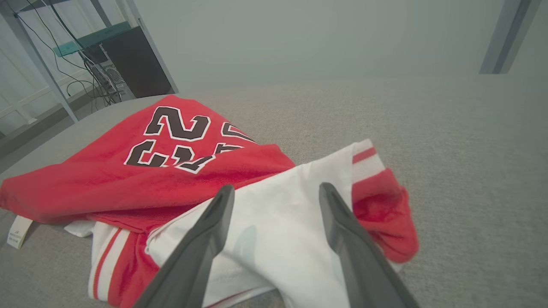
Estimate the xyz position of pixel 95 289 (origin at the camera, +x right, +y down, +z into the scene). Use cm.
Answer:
(-11.8, 9.1, 13.5)

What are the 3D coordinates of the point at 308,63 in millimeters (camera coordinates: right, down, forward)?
(97, -245, 579)

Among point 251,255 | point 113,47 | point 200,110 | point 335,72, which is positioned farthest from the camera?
point 113,47

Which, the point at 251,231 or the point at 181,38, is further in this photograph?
the point at 181,38

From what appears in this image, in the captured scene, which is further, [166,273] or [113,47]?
[113,47]

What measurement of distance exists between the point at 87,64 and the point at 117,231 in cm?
115.9

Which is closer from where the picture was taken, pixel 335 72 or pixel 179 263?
pixel 179 263

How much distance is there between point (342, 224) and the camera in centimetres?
7.6

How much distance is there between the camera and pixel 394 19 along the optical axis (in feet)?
1.504

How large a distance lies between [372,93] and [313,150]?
136 millimetres

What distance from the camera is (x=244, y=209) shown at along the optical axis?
12.1cm

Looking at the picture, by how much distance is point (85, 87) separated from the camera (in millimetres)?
1394

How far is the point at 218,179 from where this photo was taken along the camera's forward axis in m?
0.149

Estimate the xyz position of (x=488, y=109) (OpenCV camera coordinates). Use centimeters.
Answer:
(21.4, -4.4, 20.2)

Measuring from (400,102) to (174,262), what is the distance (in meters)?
0.268

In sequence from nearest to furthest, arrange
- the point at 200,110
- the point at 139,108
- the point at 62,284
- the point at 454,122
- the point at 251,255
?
the point at 251,255 → the point at 62,284 → the point at 454,122 → the point at 200,110 → the point at 139,108

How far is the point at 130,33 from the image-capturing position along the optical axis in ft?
3.309

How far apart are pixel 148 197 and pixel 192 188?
32 millimetres

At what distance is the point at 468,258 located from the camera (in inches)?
4.47

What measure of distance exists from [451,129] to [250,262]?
208 millimetres

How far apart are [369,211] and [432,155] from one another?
110 mm

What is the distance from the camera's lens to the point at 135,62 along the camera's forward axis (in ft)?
3.439

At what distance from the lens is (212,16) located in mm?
564
